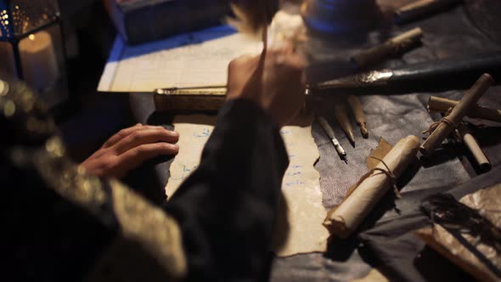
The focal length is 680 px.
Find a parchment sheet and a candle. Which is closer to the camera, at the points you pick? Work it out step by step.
Parchment sheet: at (291, 185), depth ≈ 100.5 cm
Candle: at (39, 60), depth ≈ 137.6 cm
Depths: 100.5 < 137.6
Closer: parchment sheet
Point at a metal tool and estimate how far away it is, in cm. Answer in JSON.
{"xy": [333, 138], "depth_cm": 106.8}
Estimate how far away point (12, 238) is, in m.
0.724
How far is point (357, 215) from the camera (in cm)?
92.1
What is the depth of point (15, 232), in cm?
72.5
